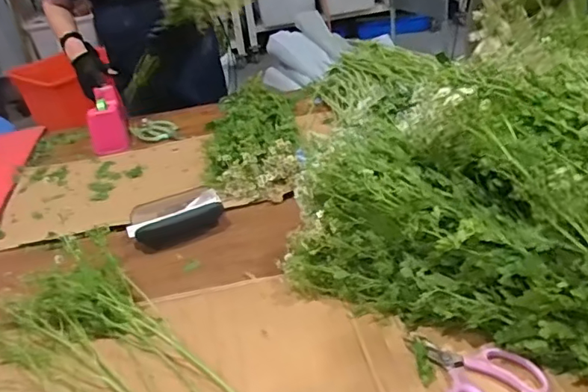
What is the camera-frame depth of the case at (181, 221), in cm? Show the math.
Opposite edges: (127, 234), (223, 204)
True size parallel to the image plane ≈ 18.1 cm
Size in the image = √((223 − 127)² + (234 − 204)²) = 101 px
Focal length ≈ 530 px
Depth = focal length × true size ÷ size in the image = 530 × 18.1 ÷ 101 = 95.0 cm
